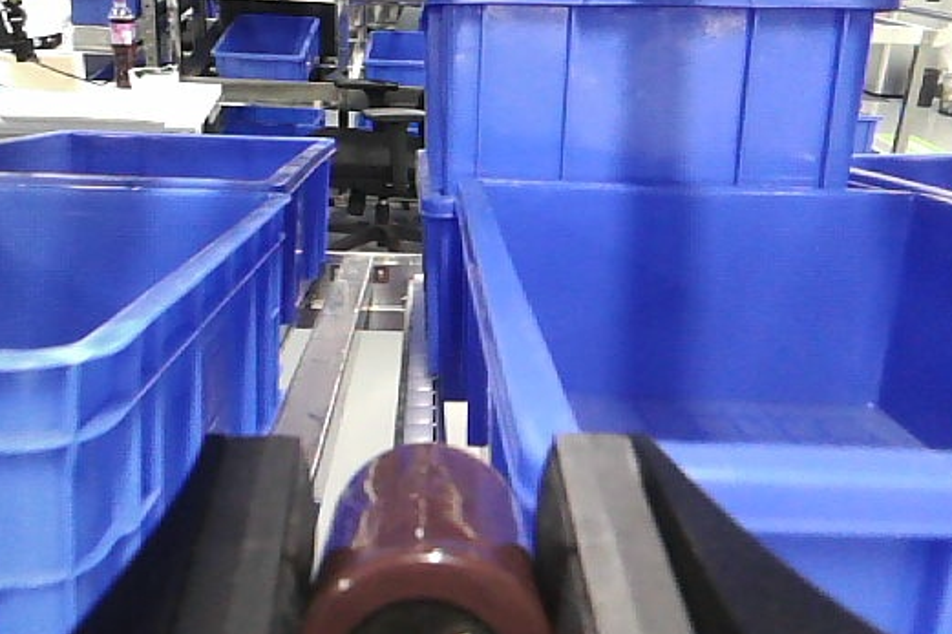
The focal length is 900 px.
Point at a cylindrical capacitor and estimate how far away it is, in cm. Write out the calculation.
Pixel: (424, 602)
Opposite edges: (317, 581), (532, 581)
Apparent span = 532 - 317 = 215 px
Real span: about 2.3 cm
Depth = focal length * real span / apparent span = 900 * 2.3 / 215 = 9.6 cm
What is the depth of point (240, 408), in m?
0.566
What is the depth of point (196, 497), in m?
0.099
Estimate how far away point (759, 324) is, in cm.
67.4
